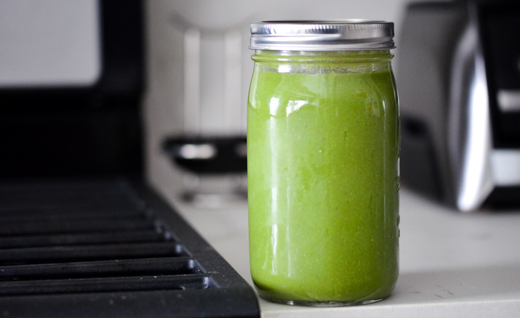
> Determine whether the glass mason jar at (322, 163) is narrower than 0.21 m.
yep
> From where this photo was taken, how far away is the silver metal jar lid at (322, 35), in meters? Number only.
0.624
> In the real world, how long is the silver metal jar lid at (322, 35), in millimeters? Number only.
86
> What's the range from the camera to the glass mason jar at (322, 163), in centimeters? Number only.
63.7
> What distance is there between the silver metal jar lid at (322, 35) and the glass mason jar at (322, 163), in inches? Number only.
3.1
